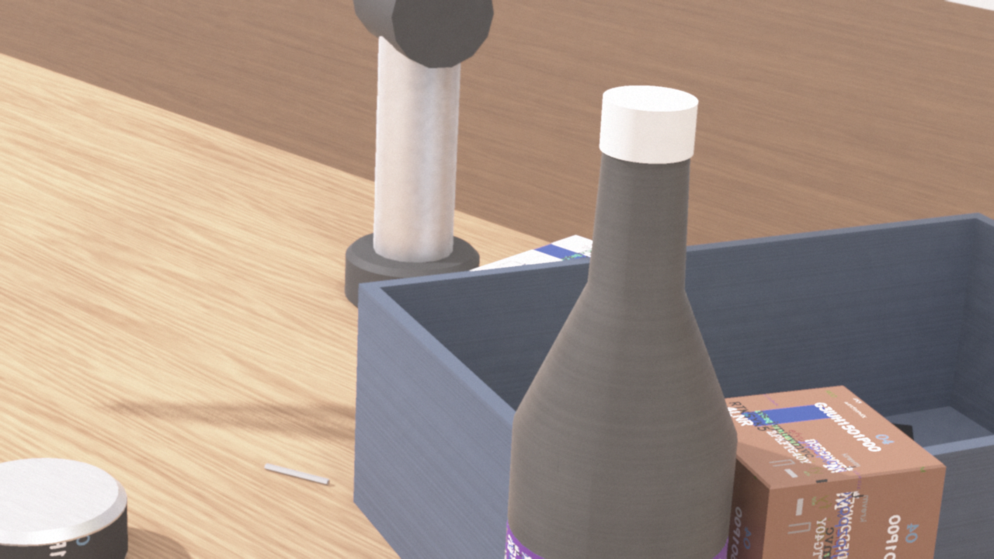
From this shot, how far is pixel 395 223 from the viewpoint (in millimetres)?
1241

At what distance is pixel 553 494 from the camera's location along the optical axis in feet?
2.091

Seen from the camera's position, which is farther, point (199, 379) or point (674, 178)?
point (199, 379)

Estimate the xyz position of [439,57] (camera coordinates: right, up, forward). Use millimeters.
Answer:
(-35, 135, 1192)

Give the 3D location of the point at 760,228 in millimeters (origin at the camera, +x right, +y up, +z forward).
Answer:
(504, 97, 3743)

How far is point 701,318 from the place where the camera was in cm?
105.3

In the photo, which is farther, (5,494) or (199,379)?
(199,379)

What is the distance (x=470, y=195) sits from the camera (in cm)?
385.1

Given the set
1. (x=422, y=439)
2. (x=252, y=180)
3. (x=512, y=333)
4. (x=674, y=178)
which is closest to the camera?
(x=674, y=178)

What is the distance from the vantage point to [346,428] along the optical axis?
1090mm

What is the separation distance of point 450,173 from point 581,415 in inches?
24.45

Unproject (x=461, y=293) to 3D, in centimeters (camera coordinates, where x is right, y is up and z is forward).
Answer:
(-1.8, -0.7, 98.3)

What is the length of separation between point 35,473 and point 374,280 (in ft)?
1.124

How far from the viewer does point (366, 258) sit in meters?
1.250

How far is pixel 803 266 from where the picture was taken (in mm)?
1070

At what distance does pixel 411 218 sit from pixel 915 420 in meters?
0.336

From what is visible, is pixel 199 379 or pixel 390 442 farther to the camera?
pixel 199 379

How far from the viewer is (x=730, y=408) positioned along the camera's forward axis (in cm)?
71.7

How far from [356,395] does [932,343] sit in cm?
35.3

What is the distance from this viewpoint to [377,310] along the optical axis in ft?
3.104

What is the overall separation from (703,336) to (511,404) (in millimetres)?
116

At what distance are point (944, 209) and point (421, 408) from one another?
10.345 feet

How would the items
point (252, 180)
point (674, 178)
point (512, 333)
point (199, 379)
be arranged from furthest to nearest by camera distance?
point (252, 180) → point (199, 379) → point (512, 333) → point (674, 178)
